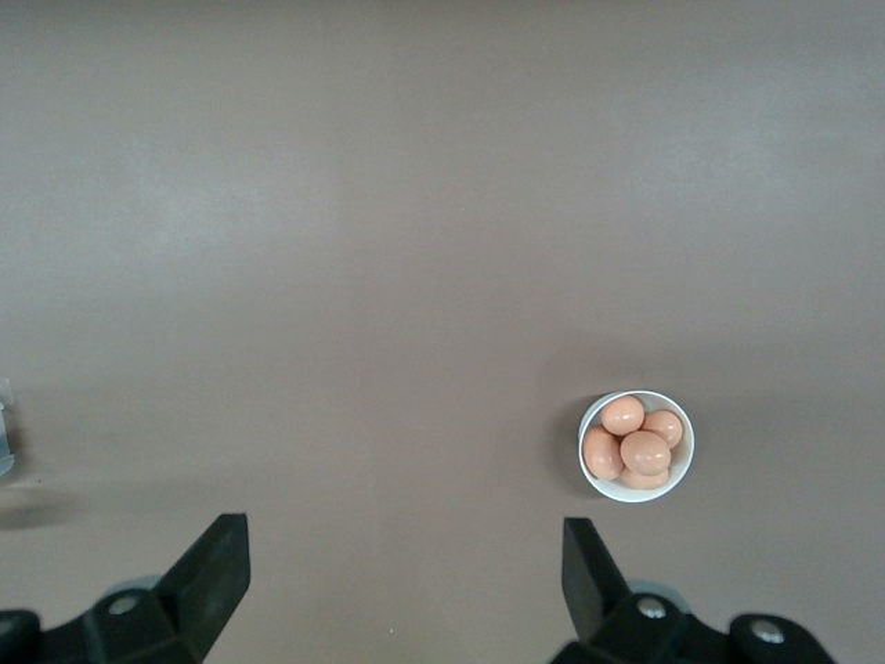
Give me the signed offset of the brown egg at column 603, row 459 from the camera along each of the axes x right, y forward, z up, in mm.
(158, 536, -126)
